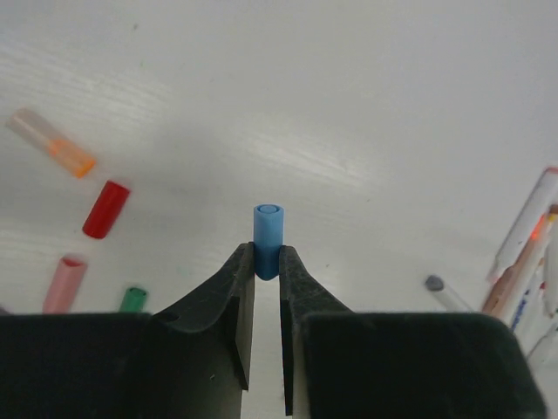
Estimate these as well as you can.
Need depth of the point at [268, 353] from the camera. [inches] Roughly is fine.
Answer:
9 inches
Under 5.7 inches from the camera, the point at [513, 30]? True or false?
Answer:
False
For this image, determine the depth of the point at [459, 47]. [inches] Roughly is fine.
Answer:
9 inches
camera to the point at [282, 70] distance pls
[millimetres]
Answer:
202 millimetres
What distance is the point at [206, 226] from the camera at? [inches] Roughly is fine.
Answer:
8 inches
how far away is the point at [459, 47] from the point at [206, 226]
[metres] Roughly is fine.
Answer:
0.21 metres
